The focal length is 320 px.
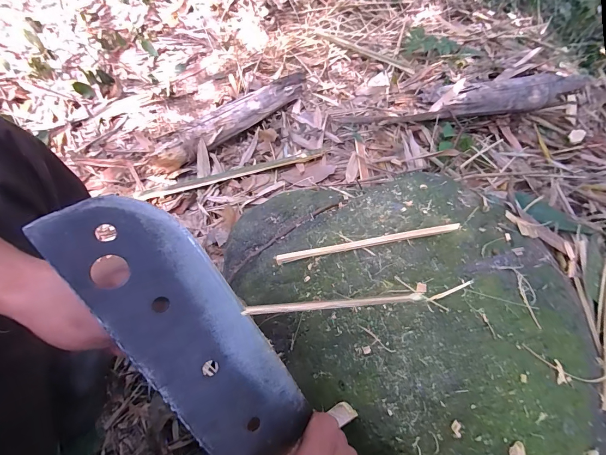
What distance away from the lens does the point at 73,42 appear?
4.372 ft

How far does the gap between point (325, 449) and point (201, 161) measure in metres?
0.82

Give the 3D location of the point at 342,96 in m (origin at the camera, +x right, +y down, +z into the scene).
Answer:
(0.133, -0.441, 1.070)

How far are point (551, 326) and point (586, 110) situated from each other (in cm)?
114.9

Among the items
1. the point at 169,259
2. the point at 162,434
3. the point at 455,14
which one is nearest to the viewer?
the point at 169,259

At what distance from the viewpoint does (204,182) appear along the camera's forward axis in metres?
0.84

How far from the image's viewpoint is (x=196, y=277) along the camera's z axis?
20.9cm

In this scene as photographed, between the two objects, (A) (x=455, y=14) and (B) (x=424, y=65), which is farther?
(A) (x=455, y=14)

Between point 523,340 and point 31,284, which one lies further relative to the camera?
point 523,340

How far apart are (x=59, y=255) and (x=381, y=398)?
313mm

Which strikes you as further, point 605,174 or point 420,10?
point 420,10

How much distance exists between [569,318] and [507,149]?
62.5cm

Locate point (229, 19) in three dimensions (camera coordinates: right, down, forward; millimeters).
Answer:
(-296, -841, 1292)

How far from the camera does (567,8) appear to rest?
56.59 inches

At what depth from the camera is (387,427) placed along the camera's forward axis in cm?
32.8

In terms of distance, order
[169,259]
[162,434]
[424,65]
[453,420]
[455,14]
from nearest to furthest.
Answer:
[169,259], [453,420], [162,434], [424,65], [455,14]

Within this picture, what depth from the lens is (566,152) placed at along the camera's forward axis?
2.975 ft

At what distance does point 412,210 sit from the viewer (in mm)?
412

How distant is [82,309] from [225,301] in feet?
0.27

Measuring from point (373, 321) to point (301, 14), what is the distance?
1317 mm

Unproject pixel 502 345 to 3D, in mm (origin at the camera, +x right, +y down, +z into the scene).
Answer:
(204, 120, 324)

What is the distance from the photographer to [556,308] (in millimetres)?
367

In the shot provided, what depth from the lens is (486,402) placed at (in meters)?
0.31
